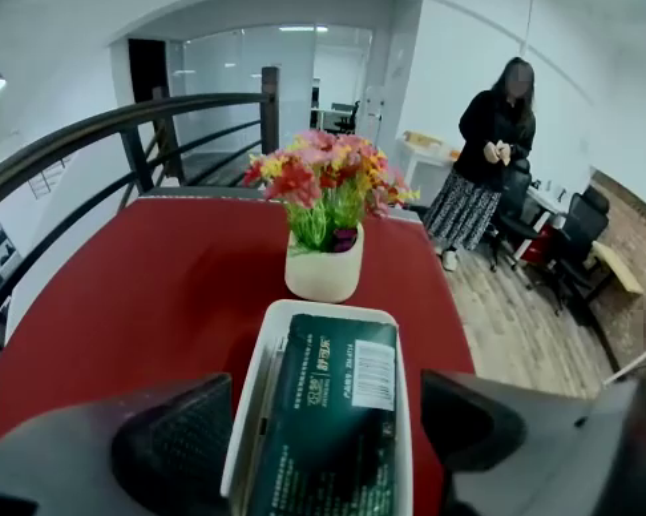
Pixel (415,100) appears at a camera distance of 152.0 cm.
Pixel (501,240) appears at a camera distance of 162.1 cm.
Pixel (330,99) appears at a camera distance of 328.5 cm.
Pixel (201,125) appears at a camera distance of 318.8 cm.
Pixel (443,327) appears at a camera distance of 25.4 cm.
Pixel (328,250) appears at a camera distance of 23.0 cm.
